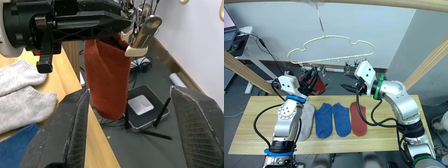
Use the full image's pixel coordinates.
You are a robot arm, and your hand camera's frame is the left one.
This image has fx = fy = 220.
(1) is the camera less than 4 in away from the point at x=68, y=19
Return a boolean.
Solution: false
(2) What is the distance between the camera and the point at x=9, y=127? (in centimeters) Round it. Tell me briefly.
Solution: In camera coordinates, the point at x=9, y=127 has a depth of 36 cm.
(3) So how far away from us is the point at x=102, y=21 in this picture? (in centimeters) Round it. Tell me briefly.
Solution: Relative to the camera, the point at x=102, y=21 sits at a depth of 20 cm.
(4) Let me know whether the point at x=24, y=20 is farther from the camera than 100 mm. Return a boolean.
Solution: true
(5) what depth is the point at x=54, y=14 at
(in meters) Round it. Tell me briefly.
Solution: Seen from the camera, the point at x=54, y=14 lies at a depth of 0.21 m.
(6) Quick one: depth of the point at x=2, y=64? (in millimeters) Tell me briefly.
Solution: The distance from the camera to the point at x=2, y=64 is 486 mm.
